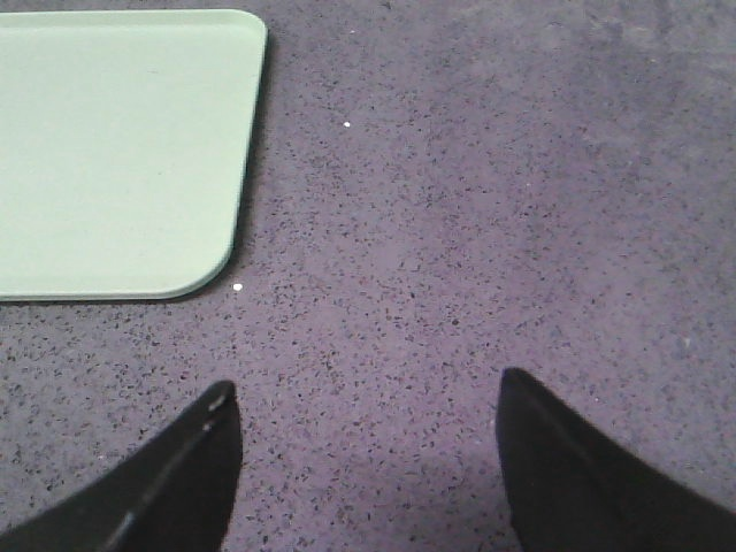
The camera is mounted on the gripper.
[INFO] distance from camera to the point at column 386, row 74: 413mm
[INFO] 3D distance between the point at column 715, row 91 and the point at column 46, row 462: 456mm
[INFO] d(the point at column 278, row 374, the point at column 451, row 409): 83mm
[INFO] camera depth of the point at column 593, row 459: 80mm
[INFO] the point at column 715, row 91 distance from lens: 393mm
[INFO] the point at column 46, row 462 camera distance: 251mm
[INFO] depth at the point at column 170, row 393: 269mm
